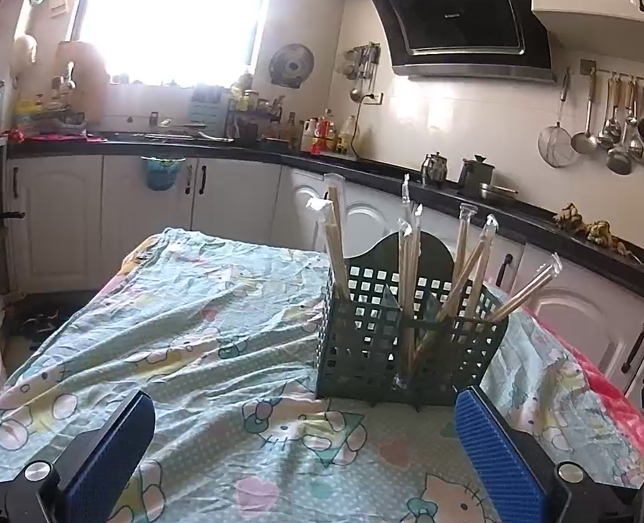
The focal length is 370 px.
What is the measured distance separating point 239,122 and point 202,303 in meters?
1.777

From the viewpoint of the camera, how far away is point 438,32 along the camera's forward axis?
139.6 cm

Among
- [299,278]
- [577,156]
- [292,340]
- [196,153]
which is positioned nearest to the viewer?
[292,340]

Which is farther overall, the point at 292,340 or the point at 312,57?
the point at 312,57

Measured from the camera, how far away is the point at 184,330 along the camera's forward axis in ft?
1.327

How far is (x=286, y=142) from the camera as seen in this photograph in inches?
76.15

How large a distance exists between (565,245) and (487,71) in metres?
0.992

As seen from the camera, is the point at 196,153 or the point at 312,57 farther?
the point at 312,57

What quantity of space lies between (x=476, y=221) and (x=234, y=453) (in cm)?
84.9

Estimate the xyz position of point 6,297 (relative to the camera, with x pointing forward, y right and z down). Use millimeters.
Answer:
(905, -1059, 91)

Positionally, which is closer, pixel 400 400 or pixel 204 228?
pixel 400 400

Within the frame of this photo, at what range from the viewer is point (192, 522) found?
0.181 metres

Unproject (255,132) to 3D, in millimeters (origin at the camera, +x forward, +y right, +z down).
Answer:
(2007, -368, -745)

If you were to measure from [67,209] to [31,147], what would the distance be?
0.306 m

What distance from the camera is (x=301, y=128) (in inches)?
85.91

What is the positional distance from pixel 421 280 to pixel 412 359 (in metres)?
0.091

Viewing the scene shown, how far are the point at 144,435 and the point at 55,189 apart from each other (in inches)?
59.25

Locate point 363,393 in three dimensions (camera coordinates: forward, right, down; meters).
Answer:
(0.344, 0.041, 0.128)

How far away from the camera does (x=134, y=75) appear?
1669mm

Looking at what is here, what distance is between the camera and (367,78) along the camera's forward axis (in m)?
2.014

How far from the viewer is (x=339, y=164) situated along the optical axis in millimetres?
1422

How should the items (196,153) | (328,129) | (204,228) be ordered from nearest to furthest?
(196,153), (204,228), (328,129)

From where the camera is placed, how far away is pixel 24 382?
23.6 cm
